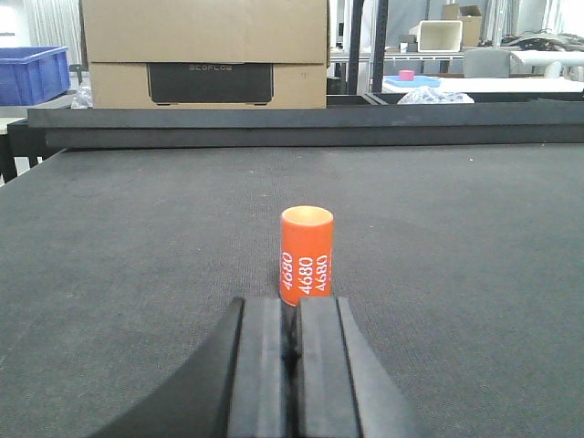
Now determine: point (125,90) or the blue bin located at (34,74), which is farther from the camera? The blue bin located at (34,74)
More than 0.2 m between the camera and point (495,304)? Yes
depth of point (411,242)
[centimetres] 51.1 cm
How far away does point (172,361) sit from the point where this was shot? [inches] 13.0 in
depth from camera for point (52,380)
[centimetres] 31.2 cm
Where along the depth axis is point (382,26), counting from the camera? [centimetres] 174.0 cm
